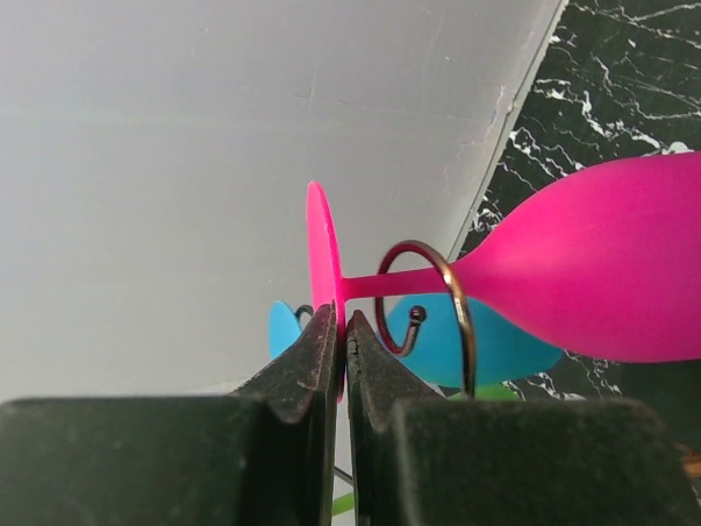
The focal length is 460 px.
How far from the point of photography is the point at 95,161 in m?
0.414

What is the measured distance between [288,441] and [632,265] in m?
0.138

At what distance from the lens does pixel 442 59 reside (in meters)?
0.477

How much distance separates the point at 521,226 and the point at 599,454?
0.450 ft

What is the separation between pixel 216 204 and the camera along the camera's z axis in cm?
48.9

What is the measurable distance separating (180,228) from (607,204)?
0.433 metres

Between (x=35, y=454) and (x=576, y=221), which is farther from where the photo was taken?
(x=576, y=221)

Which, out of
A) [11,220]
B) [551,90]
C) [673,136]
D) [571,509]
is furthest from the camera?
[551,90]

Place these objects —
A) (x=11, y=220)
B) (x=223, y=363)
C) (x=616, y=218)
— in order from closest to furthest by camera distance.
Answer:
(x=616, y=218) < (x=11, y=220) < (x=223, y=363)

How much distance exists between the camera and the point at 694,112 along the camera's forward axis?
1.180 ft

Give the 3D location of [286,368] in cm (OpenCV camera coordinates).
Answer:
(-1.3, 2.1, 9.3)

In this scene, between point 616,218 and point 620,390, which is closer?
point 616,218

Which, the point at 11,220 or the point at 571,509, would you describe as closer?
the point at 571,509

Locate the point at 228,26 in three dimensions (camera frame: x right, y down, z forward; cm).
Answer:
(-10.5, -20.4, 38.8)

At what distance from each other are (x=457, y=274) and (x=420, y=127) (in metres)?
0.391

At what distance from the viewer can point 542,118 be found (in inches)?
19.28

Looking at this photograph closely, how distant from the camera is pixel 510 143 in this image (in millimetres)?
532

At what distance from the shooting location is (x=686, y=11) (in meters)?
0.359

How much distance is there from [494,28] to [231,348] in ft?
1.659

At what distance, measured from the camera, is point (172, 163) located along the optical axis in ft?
1.455

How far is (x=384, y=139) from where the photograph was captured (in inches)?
20.27

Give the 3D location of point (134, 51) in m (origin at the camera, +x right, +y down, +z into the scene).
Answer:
(-0.180, -0.176, 0.374)

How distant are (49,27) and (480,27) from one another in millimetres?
392
